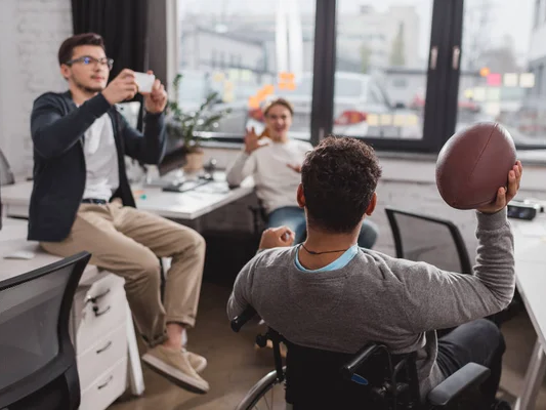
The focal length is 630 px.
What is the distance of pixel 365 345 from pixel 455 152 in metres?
0.44

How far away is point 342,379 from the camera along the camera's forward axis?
4.23 ft

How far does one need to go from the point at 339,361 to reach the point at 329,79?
9.59 ft

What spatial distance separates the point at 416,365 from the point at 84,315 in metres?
1.23

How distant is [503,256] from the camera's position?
4.10 ft

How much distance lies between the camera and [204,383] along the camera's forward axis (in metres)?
2.33

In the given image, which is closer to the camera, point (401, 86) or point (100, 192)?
point (100, 192)

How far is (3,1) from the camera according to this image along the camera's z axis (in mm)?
3893

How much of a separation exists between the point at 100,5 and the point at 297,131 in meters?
1.46

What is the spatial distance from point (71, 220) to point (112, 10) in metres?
2.05

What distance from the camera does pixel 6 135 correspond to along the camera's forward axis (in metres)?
4.05

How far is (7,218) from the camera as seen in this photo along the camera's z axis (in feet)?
8.88

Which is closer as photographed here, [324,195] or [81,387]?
[324,195]

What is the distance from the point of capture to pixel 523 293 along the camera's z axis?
5.94 ft

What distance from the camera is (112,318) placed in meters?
2.32

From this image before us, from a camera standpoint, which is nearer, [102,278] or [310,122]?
[102,278]

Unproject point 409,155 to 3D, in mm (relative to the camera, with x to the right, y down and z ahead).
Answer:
(840, -306, 3842)

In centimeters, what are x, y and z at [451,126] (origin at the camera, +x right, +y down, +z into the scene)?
(110, -48, 385)

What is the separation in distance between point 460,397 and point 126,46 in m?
3.15

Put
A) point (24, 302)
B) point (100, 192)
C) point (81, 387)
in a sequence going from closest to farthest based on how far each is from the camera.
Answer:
1. point (24, 302)
2. point (81, 387)
3. point (100, 192)

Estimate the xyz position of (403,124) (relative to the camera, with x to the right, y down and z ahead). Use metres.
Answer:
(0.82, -0.51, 3.95)

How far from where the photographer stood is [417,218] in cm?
221

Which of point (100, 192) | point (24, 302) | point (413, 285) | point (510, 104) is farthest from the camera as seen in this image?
point (510, 104)
